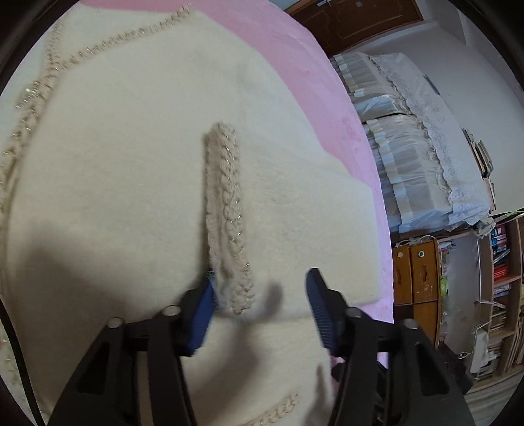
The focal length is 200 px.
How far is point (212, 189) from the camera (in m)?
0.127
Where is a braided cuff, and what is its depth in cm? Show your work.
Location: (226, 213)
Edges: (205, 221), (242, 217)
Size in pixels = sqrt((242 - 205)^2 + (221 - 217)^2) = 37 px
Actual size ≈ 2.4 cm
Distance = focal length * actual size / size in pixels = 200 * 2.4 / 37 = 13.0 cm
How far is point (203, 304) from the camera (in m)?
0.089
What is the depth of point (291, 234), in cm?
16.7
